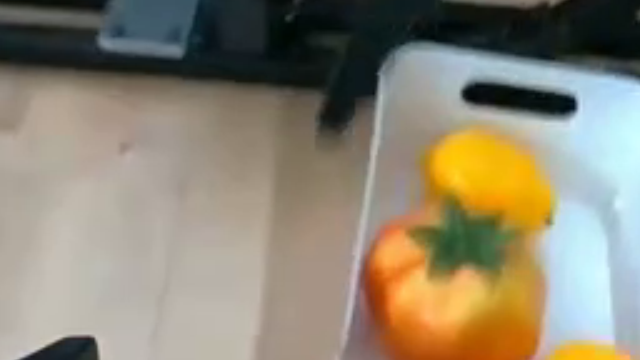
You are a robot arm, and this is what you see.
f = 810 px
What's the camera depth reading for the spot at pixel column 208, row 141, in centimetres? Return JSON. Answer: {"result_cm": 45.2}
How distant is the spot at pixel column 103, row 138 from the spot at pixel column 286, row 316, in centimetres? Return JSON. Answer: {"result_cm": 15.0}
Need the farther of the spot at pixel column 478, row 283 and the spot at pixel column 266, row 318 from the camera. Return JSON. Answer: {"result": "spot at pixel column 266, row 318"}
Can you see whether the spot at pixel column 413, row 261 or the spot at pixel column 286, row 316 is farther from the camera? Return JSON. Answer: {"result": "spot at pixel column 286, row 316"}
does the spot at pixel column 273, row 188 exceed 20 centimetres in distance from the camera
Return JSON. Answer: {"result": true}
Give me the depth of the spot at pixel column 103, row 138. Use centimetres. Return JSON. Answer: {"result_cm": 44.6}
